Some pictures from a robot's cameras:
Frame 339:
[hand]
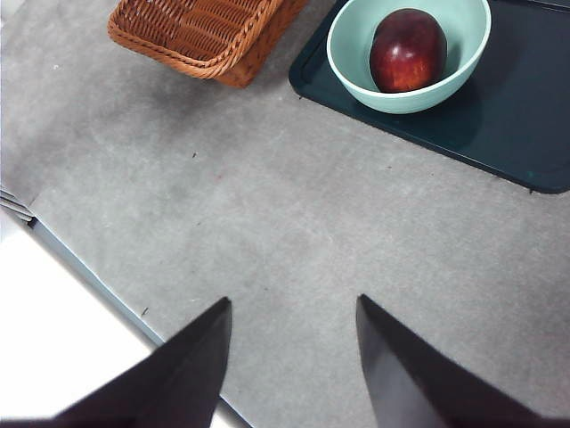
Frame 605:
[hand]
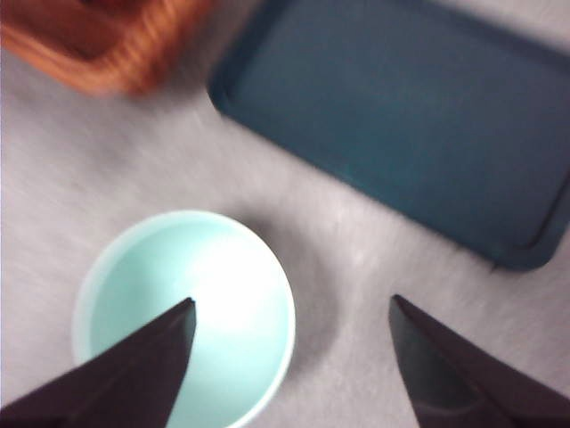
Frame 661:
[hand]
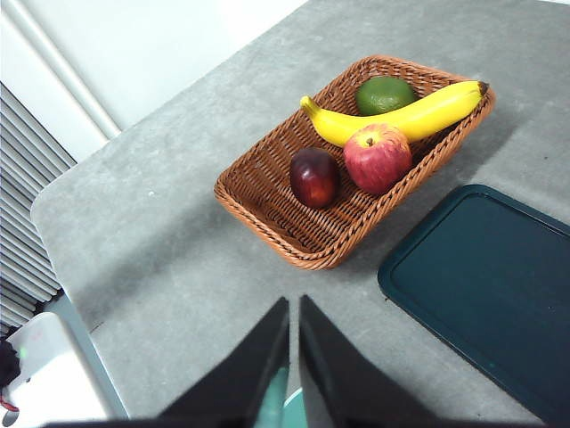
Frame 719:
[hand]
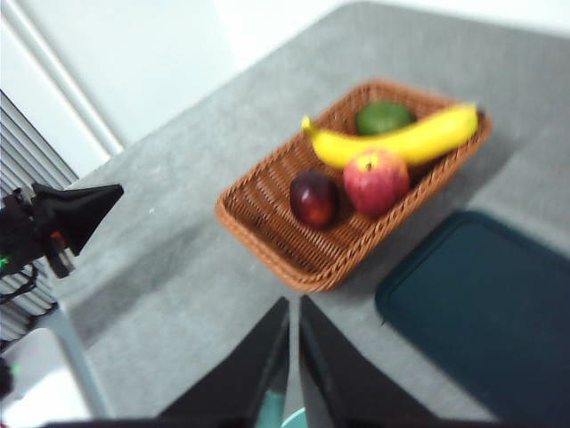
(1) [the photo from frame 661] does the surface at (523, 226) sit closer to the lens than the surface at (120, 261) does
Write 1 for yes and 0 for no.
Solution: 1
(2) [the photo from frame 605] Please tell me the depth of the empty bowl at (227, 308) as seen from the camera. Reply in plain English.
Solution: Close to 0.271 metres.
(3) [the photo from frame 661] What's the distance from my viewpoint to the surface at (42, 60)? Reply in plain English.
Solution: I'd estimate 1.127 metres.
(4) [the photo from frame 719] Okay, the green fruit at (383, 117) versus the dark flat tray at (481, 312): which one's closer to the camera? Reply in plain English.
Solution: The dark flat tray.
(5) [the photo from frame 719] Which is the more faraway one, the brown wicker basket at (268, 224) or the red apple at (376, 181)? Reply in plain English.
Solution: The brown wicker basket is further away.
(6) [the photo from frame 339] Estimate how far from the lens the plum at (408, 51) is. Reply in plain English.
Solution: I'd say 0.297 metres.
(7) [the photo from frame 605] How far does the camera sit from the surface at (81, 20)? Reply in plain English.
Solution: 0.335 metres.
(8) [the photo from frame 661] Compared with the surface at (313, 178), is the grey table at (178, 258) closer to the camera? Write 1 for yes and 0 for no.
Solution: 0
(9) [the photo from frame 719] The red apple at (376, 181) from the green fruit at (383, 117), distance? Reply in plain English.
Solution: About 0.119 metres apart.
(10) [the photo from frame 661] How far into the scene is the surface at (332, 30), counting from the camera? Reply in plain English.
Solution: Maybe 0.717 metres.
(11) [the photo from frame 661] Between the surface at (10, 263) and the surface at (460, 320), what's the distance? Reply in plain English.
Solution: It comes to 1.481 metres.
